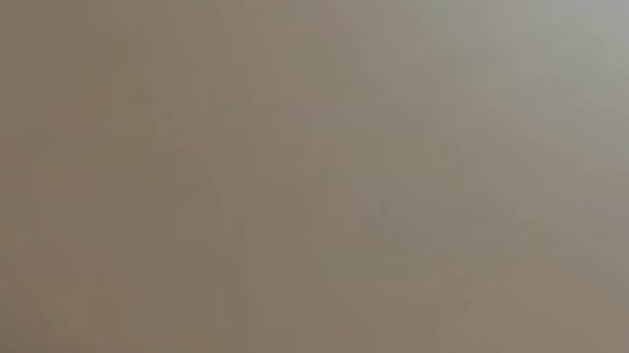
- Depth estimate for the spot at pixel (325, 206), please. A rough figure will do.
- I'd estimate 33 cm.
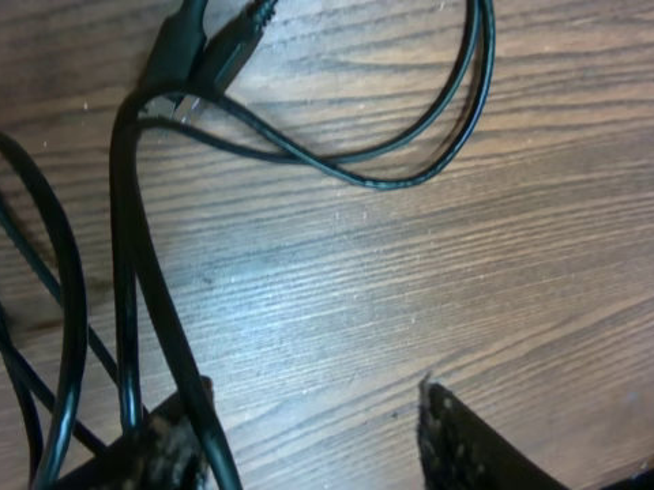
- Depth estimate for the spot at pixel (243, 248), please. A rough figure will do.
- I'd estimate 19 cm.
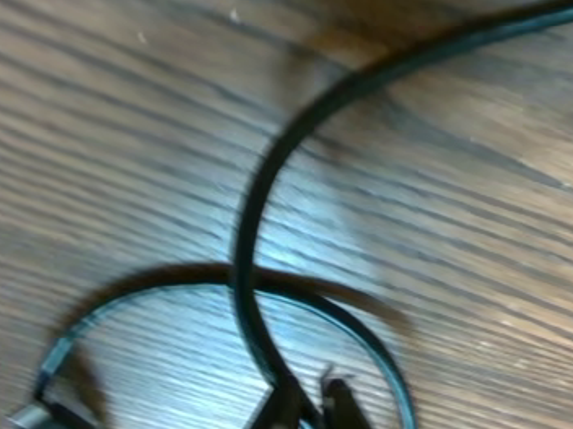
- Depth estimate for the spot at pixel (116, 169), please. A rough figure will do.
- I'd estimate 13 cm.
